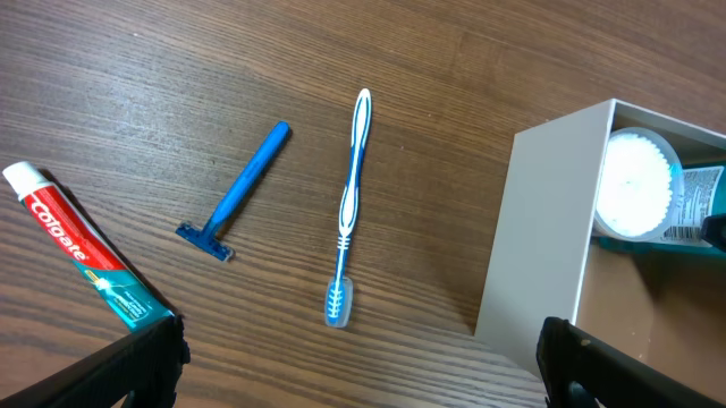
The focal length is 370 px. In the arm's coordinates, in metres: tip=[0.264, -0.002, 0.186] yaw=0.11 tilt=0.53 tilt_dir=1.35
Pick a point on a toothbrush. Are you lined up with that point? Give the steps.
Toothbrush: at (348, 204)
Where the gripper would land: (314, 259)
Offset right in the picture: about 0.025 m
Offset up in the picture: about 0.044 m
Picture right, in the arm's axes = (cos(yaw), sin(yaw)) = (cos(0.11), sin(0.11)) = (0.994, 0.110)
Picture up, in the arm's axes = (-sin(yaw), cos(yaw)) = (-0.110, 0.994)
Move = offset right * picture right + offset up * picture up = 0.025 * (0.994, 0.110) + 0.044 * (-0.110, 0.994) = (0.020, 0.046) m
Target = tip + move = (0.264, -0.002) + (0.020, 0.046) = (0.284, 0.044) m
Length of the move = sqrt(0.020^2 + 0.046^2) = 0.050 m
Lined up (within 0.02 m)? 0.050 >= 0.02, so no
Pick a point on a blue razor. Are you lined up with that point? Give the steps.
Blue razor: at (242, 184)
Where the gripper would land: (314, 259)
Offset right in the picture: about -0.054 m
Offset up in the picture: about 0.057 m
Picture right, in the arm's axes = (cos(yaw), sin(yaw)) = (cos(0.11), sin(0.11)) = (0.994, 0.110)
Picture up, in the arm's axes = (-sin(yaw), cos(yaw)) = (-0.110, 0.994)
Move = offset right * picture right + offset up * picture up = -0.054 * (0.994, 0.110) + 0.057 * (-0.110, 0.994) = (-0.060, 0.051) m
Target = tip + move = (0.264, -0.002) + (-0.060, 0.051) = (0.204, 0.049) m
Length of the move = sqrt((-0.060)^2 + 0.051^2) = 0.079 m
Lined up (within 0.02 m)? 0.079 >= 0.02, so no
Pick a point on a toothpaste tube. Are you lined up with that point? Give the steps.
Toothpaste tube: at (86, 261)
Where the gripper would land: (314, 259)
Offset right in the picture: about -0.153 m
Offset up in the picture: about 0.003 m
Picture right, in the arm's axes = (cos(yaw), sin(yaw)) = (cos(0.11), sin(0.11)) = (0.994, 0.110)
Picture up, in the arm's axes = (-sin(yaw), cos(yaw)) = (-0.110, 0.994)
Move = offset right * picture right + offset up * picture up = -0.153 * (0.994, 0.110) + 0.003 * (-0.110, 0.994) = (-0.152, -0.014) m
Target = tip + move = (0.264, -0.002) + (-0.152, -0.014) = (0.112, -0.016) m
Length of the move = sqrt((-0.152)^2 + (-0.014)^2) = 0.153 m
Lined up (within 0.02 m)? 0.153 >= 0.02, so no
